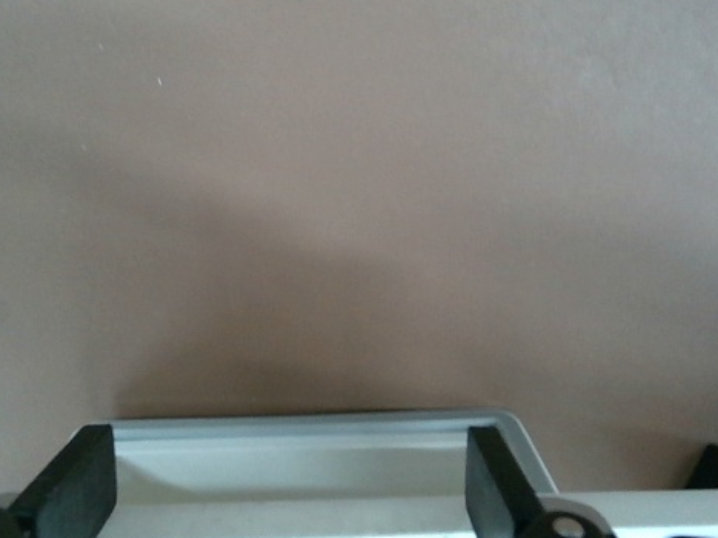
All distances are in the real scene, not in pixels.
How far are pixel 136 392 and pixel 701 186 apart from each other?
366mm

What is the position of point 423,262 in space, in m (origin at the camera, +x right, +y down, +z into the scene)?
(0.038, -0.004, 0.357)

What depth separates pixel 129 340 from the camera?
37.3 cm

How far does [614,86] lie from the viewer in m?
0.322

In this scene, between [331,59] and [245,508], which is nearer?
[245,508]

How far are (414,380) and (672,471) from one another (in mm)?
191

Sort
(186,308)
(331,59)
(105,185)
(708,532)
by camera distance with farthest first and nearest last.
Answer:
(186,308), (105,185), (331,59), (708,532)

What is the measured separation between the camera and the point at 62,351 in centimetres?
37.5

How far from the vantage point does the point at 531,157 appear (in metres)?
0.335

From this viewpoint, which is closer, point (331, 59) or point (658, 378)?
point (331, 59)

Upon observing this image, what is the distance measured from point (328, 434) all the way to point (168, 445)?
0.333 ft

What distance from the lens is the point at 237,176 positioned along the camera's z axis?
33.5 cm

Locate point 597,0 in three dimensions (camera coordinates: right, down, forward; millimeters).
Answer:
(123, -139, 305)

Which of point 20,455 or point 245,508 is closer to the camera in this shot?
point 245,508

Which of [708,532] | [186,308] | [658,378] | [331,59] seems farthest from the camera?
[658,378]

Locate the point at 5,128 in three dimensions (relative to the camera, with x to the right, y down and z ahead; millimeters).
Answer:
(-200, -79, 320)

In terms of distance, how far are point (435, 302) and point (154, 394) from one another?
19.2 cm

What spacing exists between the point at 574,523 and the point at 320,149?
0.835 feet

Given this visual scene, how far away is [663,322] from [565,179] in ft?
0.376

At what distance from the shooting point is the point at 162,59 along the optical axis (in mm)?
309

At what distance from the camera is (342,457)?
15.06 inches

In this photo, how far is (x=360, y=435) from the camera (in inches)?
15.09

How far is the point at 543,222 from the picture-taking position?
350mm
